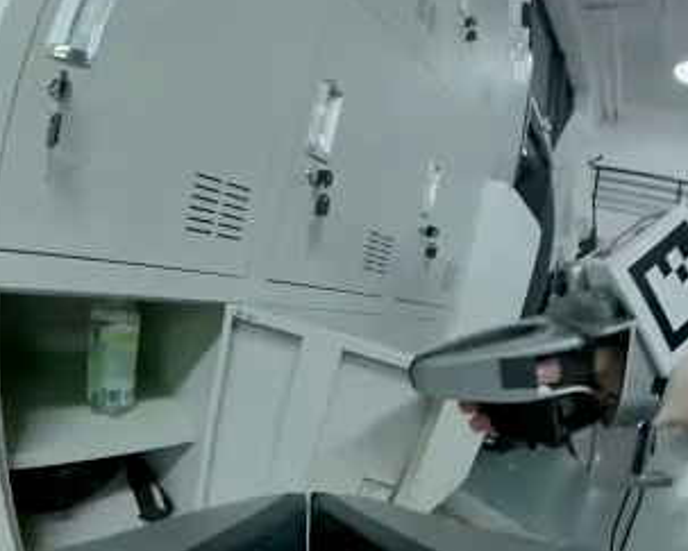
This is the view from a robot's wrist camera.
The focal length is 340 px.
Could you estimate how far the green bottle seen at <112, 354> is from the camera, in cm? 40.7
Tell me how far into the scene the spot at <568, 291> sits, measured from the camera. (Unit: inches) 8.3
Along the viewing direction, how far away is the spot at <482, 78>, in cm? 78.3
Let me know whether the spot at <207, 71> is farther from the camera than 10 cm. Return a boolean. True
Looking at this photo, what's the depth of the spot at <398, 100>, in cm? 55.7
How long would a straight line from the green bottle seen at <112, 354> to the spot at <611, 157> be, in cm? 759.8
